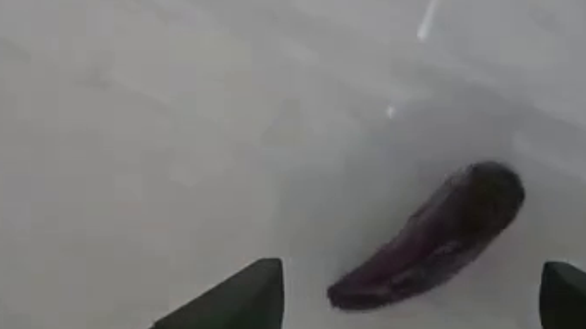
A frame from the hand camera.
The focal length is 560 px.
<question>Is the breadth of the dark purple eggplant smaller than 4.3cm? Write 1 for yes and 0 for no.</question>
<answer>1</answer>
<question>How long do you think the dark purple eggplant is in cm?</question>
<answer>5.5cm</answer>
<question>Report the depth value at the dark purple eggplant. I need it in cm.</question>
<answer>13.7cm</answer>
